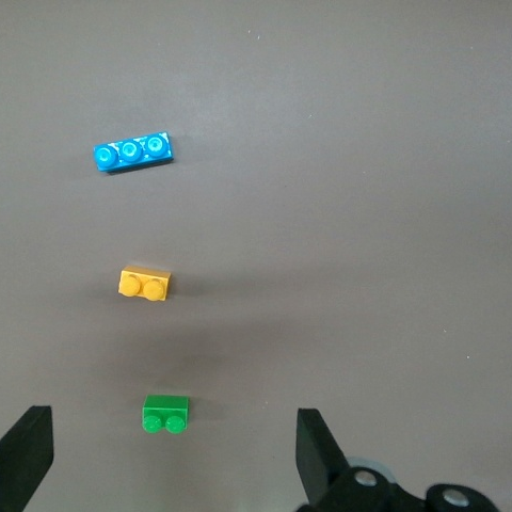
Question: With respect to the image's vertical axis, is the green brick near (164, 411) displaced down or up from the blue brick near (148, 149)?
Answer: down

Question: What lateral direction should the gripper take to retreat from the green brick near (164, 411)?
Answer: right

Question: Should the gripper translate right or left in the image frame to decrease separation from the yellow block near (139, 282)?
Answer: left

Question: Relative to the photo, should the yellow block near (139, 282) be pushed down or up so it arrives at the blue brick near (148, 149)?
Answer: up

